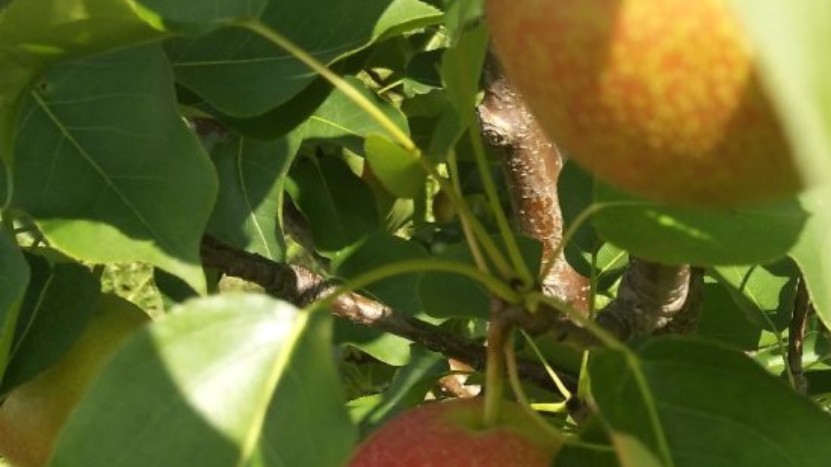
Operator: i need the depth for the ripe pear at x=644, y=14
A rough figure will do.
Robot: 24 cm
